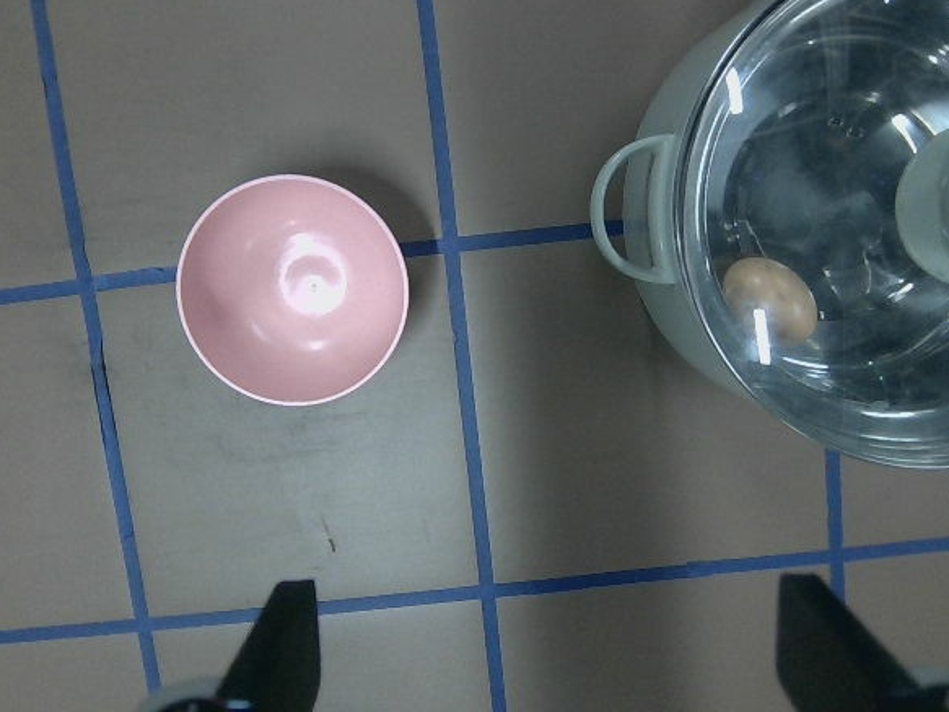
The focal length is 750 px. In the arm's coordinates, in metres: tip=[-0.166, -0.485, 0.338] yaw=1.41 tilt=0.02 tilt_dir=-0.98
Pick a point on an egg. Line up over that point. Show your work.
Egg: at (762, 284)
Spot straight below the gripper: (508, 350)
Offset right in the image ~ 0.139 m
Offset up in the image ~ 0.048 m
Image right, in the arm's axes = (cos(yaw), sin(yaw)) = (cos(1.41), sin(1.41)) = (0.160, 0.987)
Image up, in the arm's axes = (-sin(yaw), cos(yaw)) = (-0.987, 0.160)
Move = offset right * image right + offset up * image up = 0.139 * (0.160, 0.987) + 0.048 * (-0.987, 0.160) = (-0.025, 0.145) m
New position = tip + move = (-0.166, -0.485) + (-0.025, 0.145) = (-0.191, -0.340) m
Length of the move = sqrt((-0.025)**2 + 0.145**2) = 0.147 m
Lined up to begin with (within 0.02 m)? 0.147 >= 0.02, so no
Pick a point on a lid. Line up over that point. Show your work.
Lid: at (839, 215)
Spot straight below the gripper: (508, 350)
Offset right in the image ~ 0.196 m
Offset up in the image ~ 0.085 m
Image right, in the arm's axes = (cos(yaw), sin(yaw)) = (cos(1.41), sin(1.41)) = (0.160, 0.987)
Image up, in the arm's axes = (-sin(yaw), cos(yaw)) = (-0.987, 0.160)
Move = offset right * image right + offset up * image up = 0.196 * (0.160, 0.987) + 0.085 * (-0.987, 0.160) = (-0.053, 0.207) m
New position = tip + move = (-0.166, -0.485) + (-0.053, 0.207) = (-0.219, -0.278) m
Length of the move = sqrt((-0.053)**2 + 0.207**2) = 0.214 m
Lined up to begin with (within 0.02 m)? 0.214 >= 0.02, so no
